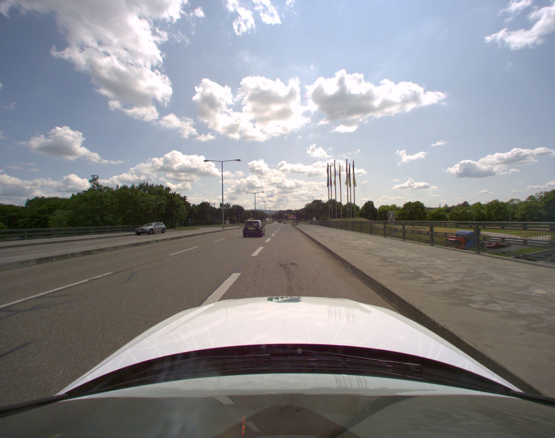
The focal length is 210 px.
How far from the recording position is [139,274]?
5.75m

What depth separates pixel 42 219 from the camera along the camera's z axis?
55919mm

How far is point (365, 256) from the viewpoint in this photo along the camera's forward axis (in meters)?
7.02

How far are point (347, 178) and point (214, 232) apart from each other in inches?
2016

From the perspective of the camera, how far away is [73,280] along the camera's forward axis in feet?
16.8

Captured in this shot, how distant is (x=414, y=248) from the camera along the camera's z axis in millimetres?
8093

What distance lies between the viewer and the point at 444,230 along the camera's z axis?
334 inches

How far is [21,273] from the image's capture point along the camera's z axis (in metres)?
5.91

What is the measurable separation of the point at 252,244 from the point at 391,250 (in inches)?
296

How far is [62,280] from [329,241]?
10.5 metres

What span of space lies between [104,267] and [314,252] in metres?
7.52

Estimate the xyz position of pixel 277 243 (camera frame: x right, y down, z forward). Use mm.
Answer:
(-256, 1599, 13305)

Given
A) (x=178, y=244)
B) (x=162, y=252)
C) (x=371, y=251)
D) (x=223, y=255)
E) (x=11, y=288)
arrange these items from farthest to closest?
1. (x=178, y=244)
2. (x=162, y=252)
3. (x=223, y=255)
4. (x=371, y=251)
5. (x=11, y=288)

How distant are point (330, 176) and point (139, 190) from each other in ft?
180

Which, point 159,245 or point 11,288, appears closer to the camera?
point 11,288

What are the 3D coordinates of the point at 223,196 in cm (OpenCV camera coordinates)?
(-866, -315, 3106)

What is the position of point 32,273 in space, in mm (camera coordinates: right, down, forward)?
(-6930, 1543, 5776)

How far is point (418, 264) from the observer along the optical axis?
5545mm

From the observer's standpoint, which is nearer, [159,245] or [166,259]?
[166,259]

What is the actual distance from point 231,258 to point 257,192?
2249 inches

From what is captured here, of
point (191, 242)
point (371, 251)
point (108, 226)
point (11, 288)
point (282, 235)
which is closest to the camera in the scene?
point (11, 288)

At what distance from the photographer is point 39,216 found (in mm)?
56050

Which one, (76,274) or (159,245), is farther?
(159,245)
